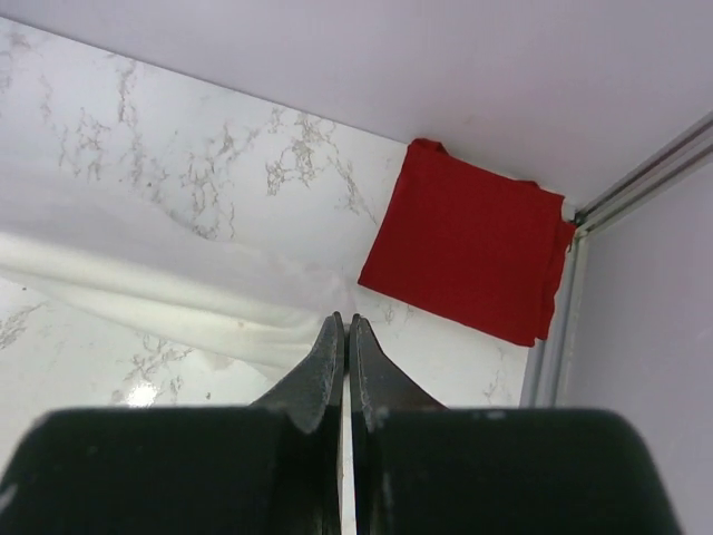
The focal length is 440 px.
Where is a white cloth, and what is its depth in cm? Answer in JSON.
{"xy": [97, 250], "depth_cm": 49.3}
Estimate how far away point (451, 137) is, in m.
0.56
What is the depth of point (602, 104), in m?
0.45
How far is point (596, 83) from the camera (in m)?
0.43
